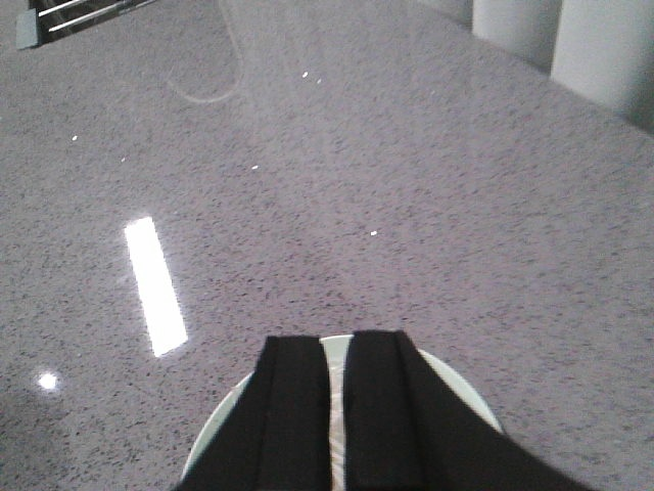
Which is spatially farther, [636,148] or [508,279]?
[636,148]

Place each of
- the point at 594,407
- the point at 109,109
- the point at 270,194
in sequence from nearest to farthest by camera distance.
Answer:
the point at 594,407
the point at 270,194
the point at 109,109

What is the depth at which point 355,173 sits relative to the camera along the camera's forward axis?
1.510 ft

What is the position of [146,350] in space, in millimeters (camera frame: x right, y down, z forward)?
(-130, 86, 372)

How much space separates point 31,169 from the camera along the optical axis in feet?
1.857

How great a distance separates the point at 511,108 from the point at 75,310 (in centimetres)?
42.6

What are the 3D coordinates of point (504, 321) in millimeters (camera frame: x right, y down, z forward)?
(118, 58, 332)

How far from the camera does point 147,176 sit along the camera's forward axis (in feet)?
1.693

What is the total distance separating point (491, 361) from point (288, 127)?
0.320 metres

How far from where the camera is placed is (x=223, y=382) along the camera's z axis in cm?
34.3

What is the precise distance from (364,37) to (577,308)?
1.409ft

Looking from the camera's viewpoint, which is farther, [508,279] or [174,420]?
[508,279]

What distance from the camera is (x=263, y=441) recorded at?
75mm

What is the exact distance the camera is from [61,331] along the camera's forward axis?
15.74 inches

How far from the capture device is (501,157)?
0.439 m

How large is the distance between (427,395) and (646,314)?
299 mm

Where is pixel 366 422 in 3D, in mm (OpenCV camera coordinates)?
(7, 30, 81)

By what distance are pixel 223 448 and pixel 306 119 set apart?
483mm

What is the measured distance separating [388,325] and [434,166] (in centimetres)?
16.7

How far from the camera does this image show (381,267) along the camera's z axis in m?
0.383

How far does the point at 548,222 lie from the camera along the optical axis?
15.04 inches

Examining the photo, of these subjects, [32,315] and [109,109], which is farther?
[109,109]

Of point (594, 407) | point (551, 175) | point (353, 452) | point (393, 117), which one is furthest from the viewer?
point (393, 117)
